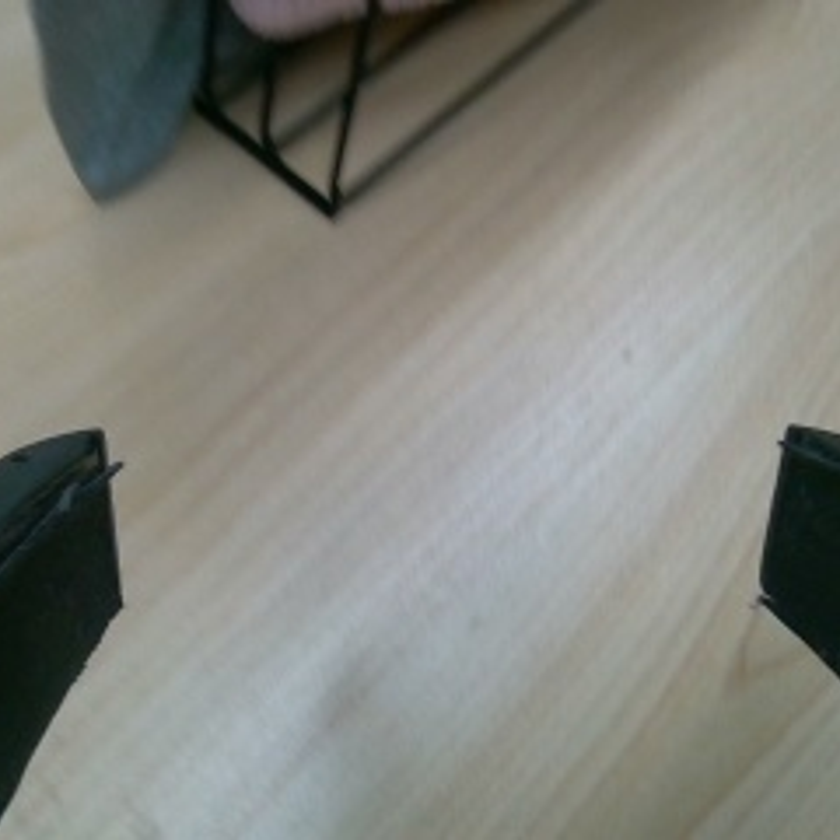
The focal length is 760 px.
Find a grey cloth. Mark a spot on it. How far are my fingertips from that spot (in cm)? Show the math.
Where the fingertips would meet: at (427, 463), depth ≈ 11.2 cm
Grey cloth: at (117, 43), depth ≈ 20.6 cm
Ahead = object depth - fingertip depth = 20.6 - 11.2 = 9.4 cm
Right of the fingertips ≈ -7.6 cm
Down from the fingertips ≈ -10.9 cm
Straight-line distance = √(ahead² + right² + down²) = √(9.4² + (-7.6)² + (-10.9)²) = 16.3 cm
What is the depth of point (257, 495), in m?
0.194
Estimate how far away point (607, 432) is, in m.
0.188
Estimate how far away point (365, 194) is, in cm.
23.0
